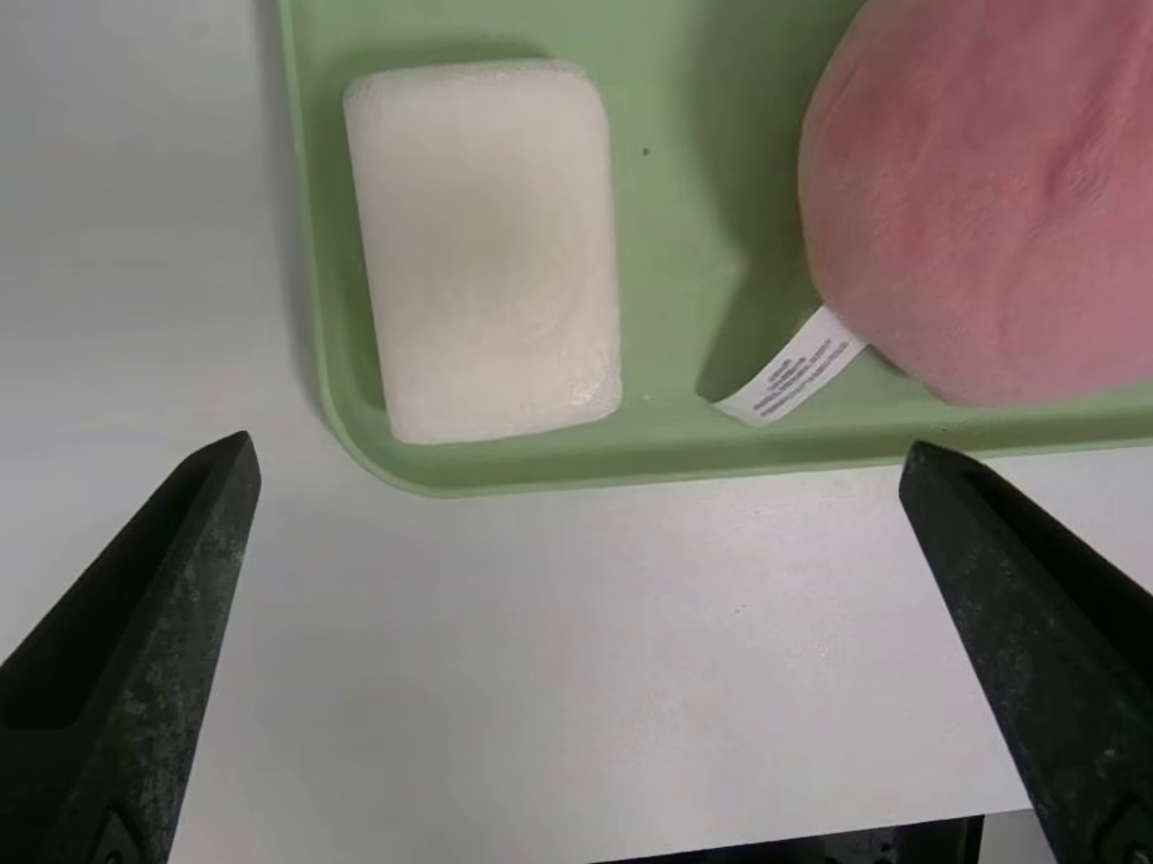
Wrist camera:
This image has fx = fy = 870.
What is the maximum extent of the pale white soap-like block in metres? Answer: 0.086
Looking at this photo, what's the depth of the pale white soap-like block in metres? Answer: 0.195
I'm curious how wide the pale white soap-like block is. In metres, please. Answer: 0.059
